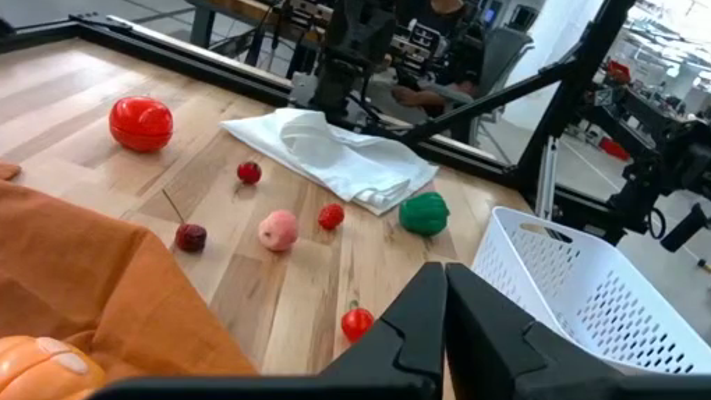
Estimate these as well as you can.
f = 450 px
From the tips of the fingers, how far forward along the approach axis is the glossy round red toy fruit located at (x=138, y=113), in millimetres?
approx. 317 mm

After going 420 mm forward, am I still short of the red ball located at (x=247, y=170)? Yes or no?
no

Work out how far left or right the glossy round red toy fruit located at (x=138, y=113) is from the claw. In millimetres, please.
left: 261 mm

Would the gripper have to move left or right to meet the red strawberry located at (x=331, y=218)?
left

Is the red ball located at (x=247, y=170) leftward or rightward of the gripper?
left

